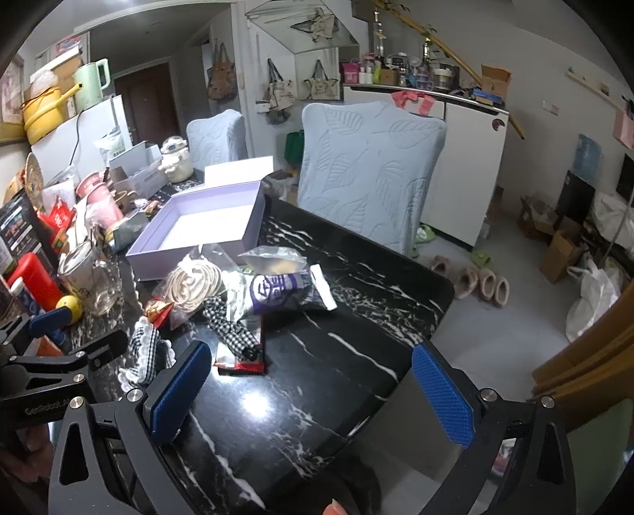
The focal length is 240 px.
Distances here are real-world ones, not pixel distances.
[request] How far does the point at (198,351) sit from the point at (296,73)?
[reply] Approximately 261.6 centimeters.
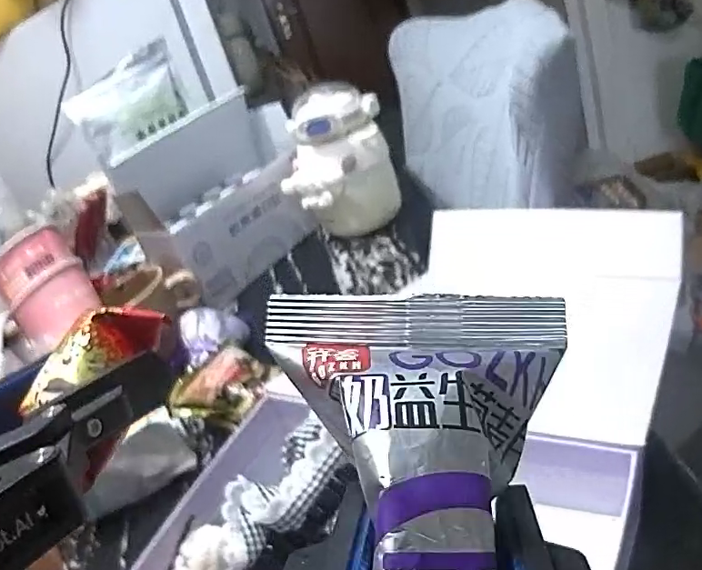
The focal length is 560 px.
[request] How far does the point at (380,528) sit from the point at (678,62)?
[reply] Approximately 213.1 centimeters.
